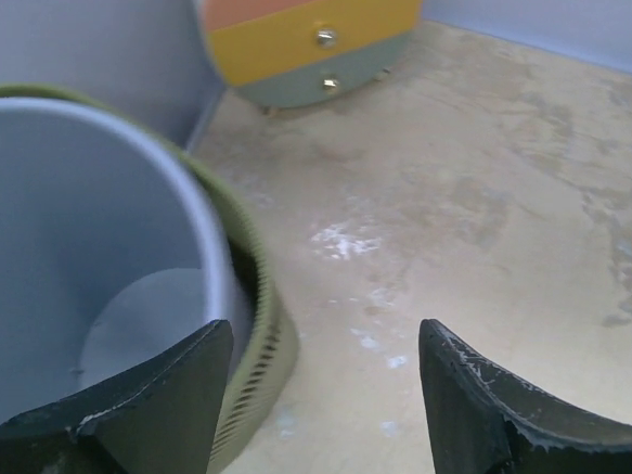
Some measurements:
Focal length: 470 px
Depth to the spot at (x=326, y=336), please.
20.4 inches
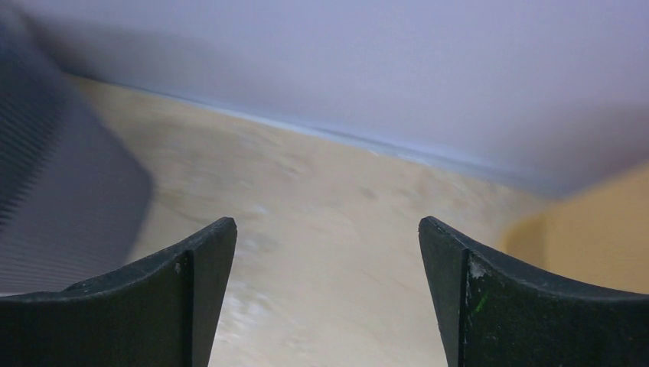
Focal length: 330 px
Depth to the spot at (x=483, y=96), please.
15.7 inches
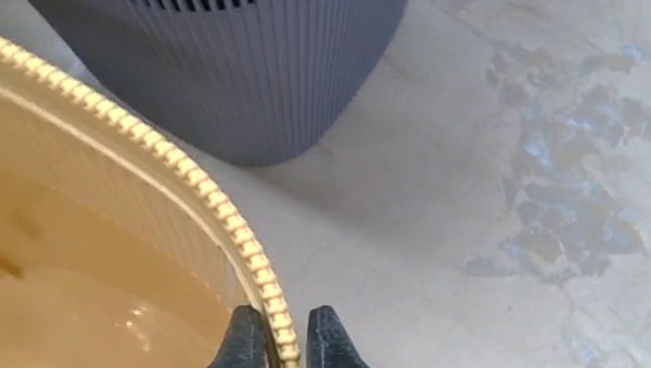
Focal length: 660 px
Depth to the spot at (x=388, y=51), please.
18.9 inches
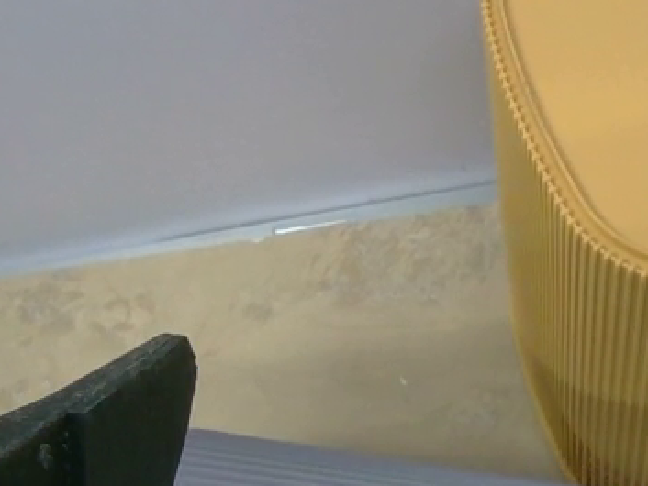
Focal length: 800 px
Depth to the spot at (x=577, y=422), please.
15.3 inches
